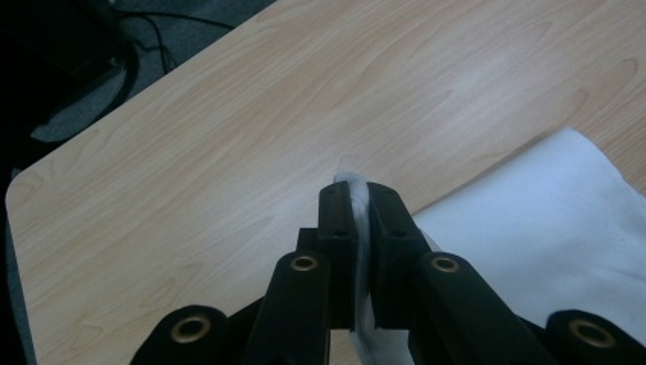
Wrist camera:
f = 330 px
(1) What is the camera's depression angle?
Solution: 69°.
